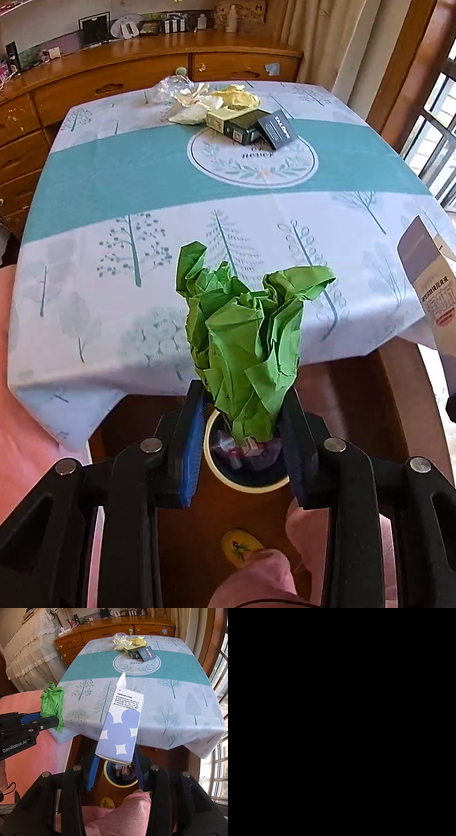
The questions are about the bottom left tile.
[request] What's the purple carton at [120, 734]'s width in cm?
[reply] Approximately 3.5 centimeters.
